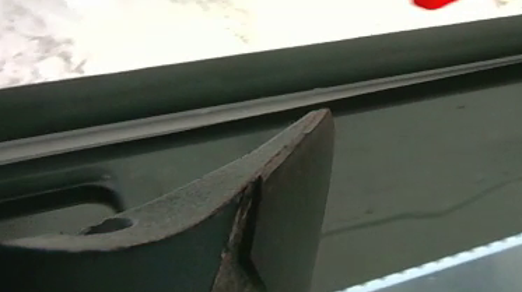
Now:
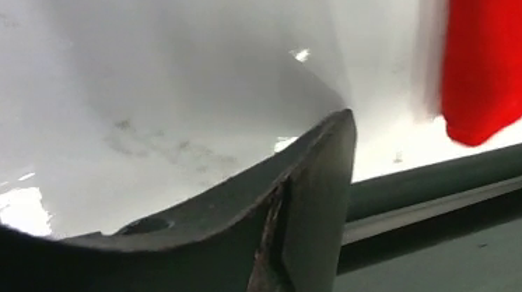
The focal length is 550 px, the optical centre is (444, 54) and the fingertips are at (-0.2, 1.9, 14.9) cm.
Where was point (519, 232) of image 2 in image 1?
[495, 100]
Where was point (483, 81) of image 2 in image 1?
out of view
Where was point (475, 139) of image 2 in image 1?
[433, 4]
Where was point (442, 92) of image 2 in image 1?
out of view
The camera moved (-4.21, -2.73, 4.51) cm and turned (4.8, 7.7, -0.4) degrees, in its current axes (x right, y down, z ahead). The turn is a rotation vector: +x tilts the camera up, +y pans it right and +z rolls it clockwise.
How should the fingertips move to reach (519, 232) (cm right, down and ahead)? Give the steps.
Same point in image 1: (495, 100)
Lens distortion: small
Corrected for the turn = (495, 100) rotated by (-4.8, -7.7, 0.4) degrees = (421, 147)
Shift in x = 421 - 519 = -98 px
Pixels from centre = 421 - 444 = -23 px
Depth = (focal length * move right - pixels from centre * move ahead) / shift = (550 * (-4.21) - (-23) * 4.51) / (-98) = (-2315.5 - (-103.73)) / (-98) = -2211.77 / (-98) = 22.6 cm
Right of the camera = (x - centre x) * depth / focal length = (519 - 444) * 22.6 / 550 = 3.1 cm
Down from the camera = (y - centre y) * depth / focal length = (232 - 54) * 22.6 / 550 = 7.3 cm
Offset = (right, down, depth) - fingertips = (3.1, 7.3, 22.6) - (-0.2, 1.9, 14.9) = (3.3, 5.4, 7.7) cm
If I closed now, would that point be between the fingertips? no
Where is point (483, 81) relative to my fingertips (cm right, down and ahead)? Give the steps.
Same point in image 1: out of view, so can't triangulate
Depth ≈ 15.9 cm
Right of the camera = (x - centre x) * depth / focal length = (483 - 444) * 15.9 / 550 = 1.1 cm
Down from the camera = (y - centre y) * depth / focal length = (81 - 54) * 15.9 / 550 = 0.8 cm
Offset = (right, down, depth) - fingertips = (1.1, 0.8, 15.9) - (-0.2, 1.9, 14.9) = (1.3, -1.1, 1.0) cm
If I closed now, would that point be between the fingertips? maybe
